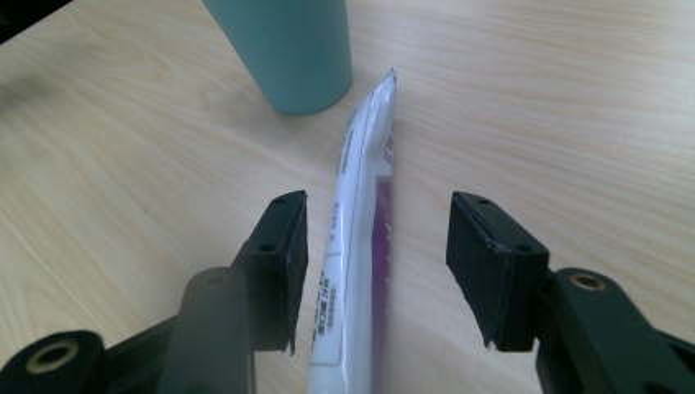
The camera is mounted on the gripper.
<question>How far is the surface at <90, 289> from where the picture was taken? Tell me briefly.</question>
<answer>About 209 mm.</answer>
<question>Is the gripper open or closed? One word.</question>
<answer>Open</answer>
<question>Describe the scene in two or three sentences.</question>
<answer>A white and purple tube-like package with dark printing lies on a light wood-grain surface, between two black gripper fingers. Behind it, the lower part of a teal cup-like container is visible at the top of the photo.</answer>
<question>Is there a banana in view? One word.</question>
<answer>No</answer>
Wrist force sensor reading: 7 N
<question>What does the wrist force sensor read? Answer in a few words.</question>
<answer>7 N</answer>
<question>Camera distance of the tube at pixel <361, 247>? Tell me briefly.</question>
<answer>159 mm or so.</answer>
